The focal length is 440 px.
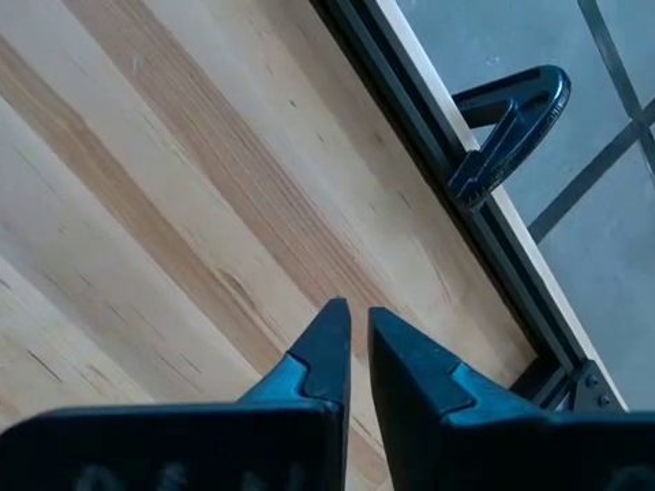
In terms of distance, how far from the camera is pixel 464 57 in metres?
1.275

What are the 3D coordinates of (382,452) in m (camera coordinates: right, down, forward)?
(0.033, 0.123, 0.263)

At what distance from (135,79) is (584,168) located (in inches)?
63.99

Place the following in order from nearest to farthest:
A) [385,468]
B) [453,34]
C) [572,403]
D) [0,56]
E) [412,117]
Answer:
[0,56] < [412,117] < [385,468] < [572,403] < [453,34]

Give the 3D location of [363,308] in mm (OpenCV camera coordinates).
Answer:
(20, 36, 251)

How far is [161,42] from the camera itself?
0.201m

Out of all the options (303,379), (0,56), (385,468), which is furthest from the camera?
(385,468)

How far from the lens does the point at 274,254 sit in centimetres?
22.9

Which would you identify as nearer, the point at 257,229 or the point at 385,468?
the point at 257,229

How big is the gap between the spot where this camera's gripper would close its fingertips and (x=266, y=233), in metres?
0.127

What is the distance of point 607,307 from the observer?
63.39 inches

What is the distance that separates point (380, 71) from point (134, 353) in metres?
0.184

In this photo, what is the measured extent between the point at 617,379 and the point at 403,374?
1.989 meters

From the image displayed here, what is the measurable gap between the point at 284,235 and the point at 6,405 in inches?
5.67

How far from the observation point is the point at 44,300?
0.191 meters

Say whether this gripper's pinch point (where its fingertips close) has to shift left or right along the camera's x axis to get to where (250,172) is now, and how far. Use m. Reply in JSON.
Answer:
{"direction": "left", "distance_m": 0.048}

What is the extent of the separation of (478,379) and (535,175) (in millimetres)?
1514

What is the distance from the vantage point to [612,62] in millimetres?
1505

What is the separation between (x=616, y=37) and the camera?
4.932 feet

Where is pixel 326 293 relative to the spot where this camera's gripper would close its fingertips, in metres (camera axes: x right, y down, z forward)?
(-0.011, 0.007, 0.132)

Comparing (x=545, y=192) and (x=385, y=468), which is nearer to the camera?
(x=385, y=468)

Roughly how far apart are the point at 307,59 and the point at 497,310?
0.630 ft

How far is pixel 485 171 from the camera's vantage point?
236 mm

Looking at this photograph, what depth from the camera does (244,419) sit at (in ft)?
0.116

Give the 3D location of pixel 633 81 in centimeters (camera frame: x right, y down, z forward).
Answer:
(107.9, -57.9, 155.5)

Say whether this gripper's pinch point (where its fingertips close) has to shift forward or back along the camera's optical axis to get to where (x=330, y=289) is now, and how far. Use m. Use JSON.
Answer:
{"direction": "forward", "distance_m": 0.133}

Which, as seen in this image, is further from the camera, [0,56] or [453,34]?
[453,34]
